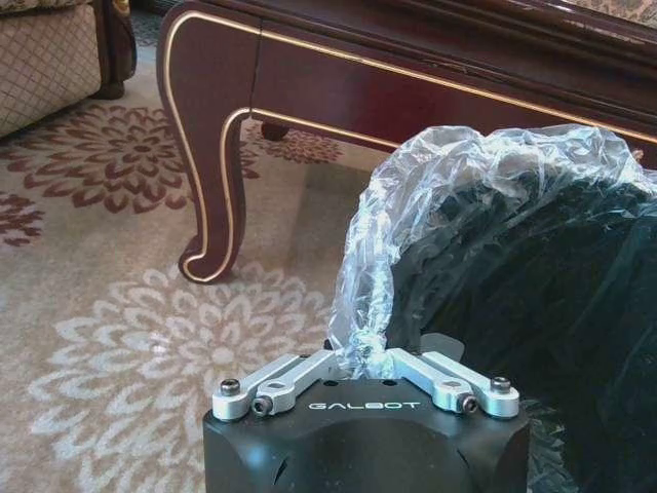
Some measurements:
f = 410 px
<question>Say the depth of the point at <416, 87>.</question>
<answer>Approx. 0.494 m.</answer>
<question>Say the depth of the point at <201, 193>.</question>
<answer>Approx. 0.603 m.</answer>
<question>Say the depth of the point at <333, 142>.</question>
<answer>Approx. 1.383 m.</answer>
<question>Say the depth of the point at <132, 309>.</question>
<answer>Approx. 0.622 m.</answer>
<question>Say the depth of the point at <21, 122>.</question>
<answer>Approx. 0.874 m.</answer>
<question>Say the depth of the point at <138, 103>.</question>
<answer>Approx. 1.253 m.</answer>
